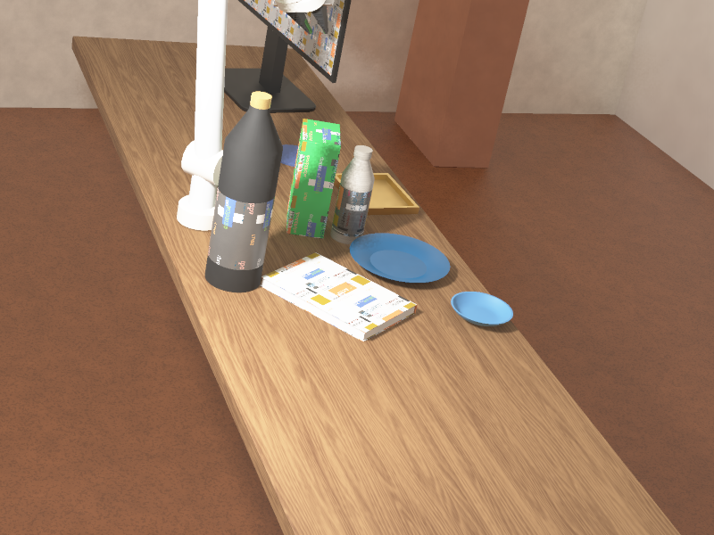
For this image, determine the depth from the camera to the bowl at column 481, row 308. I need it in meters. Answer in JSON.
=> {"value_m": 2.24}
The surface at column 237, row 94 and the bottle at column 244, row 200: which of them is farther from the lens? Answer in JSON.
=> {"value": "surface at column 237, row 94"}
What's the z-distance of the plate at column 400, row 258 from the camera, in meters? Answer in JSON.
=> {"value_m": 2.34}
